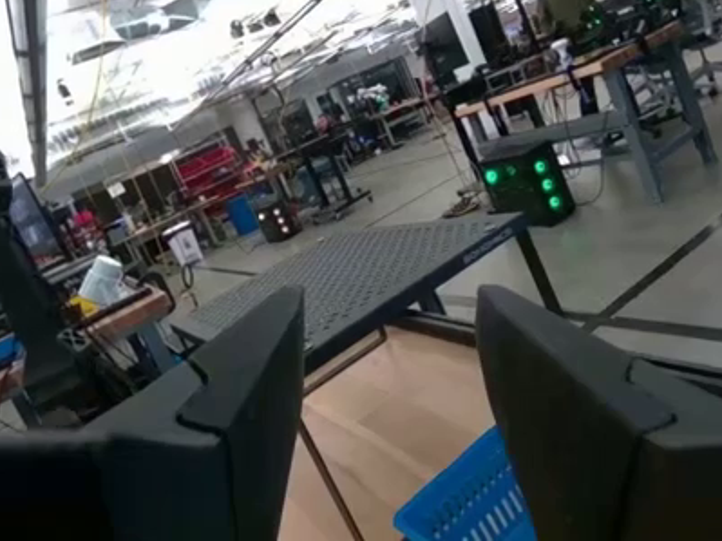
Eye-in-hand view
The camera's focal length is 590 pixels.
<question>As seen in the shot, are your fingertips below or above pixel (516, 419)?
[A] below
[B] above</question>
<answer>B</answer>
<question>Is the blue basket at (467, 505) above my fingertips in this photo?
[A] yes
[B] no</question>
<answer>B</answer>
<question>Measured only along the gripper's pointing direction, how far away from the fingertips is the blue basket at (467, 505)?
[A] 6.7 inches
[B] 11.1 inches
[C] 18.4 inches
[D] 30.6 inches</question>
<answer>A</answer>
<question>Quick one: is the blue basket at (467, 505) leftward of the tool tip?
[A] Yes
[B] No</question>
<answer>B</answer>
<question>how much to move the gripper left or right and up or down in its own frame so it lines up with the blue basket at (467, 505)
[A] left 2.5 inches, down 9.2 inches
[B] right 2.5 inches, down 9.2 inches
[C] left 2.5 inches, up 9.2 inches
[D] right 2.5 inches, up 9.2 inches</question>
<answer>B</answer>
